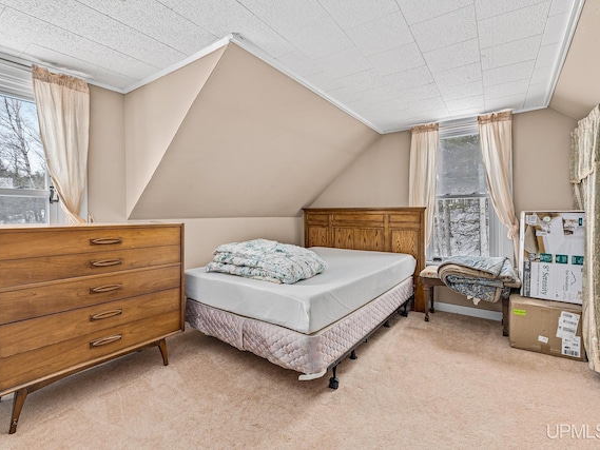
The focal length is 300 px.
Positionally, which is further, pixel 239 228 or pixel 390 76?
pixel 239 228

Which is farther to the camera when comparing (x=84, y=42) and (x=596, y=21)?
(x=84, y=42)

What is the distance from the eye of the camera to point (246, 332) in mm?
2201

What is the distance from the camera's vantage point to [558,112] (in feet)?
10.0

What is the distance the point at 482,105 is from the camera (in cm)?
315

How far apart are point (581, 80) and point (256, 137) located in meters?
2.68

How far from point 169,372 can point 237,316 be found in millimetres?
642

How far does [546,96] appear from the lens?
2.83 meters

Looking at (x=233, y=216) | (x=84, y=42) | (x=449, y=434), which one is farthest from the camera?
(x=233, y=216)

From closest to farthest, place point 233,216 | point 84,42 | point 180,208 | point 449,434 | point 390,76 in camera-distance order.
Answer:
point 449,434
point 84,42
point 390,76
point 180,208
point 233,216

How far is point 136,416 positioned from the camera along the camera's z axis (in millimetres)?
1795

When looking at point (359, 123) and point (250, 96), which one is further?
point (359, 123)

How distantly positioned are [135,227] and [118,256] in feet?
0.73

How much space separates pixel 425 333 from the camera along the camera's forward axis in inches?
118

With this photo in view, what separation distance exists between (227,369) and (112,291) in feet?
3.21

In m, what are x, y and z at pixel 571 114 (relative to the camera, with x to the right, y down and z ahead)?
(2.69, -1.10, 2.90)

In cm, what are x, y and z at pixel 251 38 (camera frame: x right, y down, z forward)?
(-32, -124, 203)

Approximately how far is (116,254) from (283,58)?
182cm

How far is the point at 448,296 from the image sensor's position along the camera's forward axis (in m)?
3.70

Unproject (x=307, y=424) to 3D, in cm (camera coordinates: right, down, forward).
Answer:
(4, 111, 170)

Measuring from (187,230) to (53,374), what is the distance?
5.74ft

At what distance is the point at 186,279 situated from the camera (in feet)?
8.78

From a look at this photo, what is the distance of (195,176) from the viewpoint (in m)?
3.01
